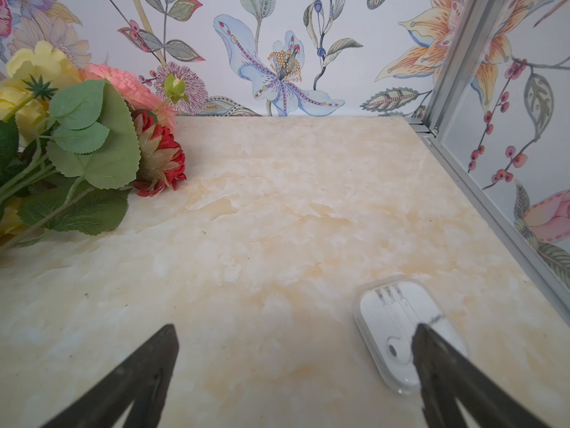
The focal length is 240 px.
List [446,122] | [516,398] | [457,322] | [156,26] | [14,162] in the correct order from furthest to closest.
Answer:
[446,122] → [156,26] → [14,162] → [457,322] → [516,398]

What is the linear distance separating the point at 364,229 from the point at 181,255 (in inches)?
7.13

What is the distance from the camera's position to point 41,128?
0.709ft

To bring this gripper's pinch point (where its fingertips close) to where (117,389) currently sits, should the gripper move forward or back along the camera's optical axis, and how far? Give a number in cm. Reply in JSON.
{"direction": "back", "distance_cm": 2.9}

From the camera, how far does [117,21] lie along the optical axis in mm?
358

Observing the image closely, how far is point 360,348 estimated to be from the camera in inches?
6.80

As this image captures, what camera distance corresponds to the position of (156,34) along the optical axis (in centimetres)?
36.8

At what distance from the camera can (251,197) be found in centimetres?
27.8

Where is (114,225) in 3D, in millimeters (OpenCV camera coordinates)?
(-170, 11, 246)

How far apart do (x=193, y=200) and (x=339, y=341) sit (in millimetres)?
201

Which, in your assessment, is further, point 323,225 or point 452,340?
point 323,225

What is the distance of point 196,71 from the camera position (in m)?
0.40

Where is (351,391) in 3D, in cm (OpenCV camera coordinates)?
(4.3, 10.6, 15.6)

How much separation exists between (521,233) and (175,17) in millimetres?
560

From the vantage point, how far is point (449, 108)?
1.365ft

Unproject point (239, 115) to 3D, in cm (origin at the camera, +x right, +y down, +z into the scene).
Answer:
(-8.6, -17.6, 45.5)

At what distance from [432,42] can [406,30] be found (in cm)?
5.2

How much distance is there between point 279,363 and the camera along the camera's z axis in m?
0.17

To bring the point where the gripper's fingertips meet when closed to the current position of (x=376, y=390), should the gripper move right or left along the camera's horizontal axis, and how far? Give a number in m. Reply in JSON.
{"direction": "right", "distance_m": 0.055}

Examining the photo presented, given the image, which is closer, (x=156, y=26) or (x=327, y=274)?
(x=327, y=274)

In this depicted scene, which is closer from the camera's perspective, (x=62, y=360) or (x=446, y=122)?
(x=62, y=360)

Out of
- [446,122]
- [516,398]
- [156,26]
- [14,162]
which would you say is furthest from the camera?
[446,122]

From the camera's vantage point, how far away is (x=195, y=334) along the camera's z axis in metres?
0.18

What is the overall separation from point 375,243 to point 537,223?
0.741ft

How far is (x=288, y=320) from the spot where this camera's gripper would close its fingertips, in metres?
0.09

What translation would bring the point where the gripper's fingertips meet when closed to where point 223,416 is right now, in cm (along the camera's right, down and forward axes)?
(-4.1, 6.6, 5.2)

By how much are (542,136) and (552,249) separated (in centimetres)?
12.7
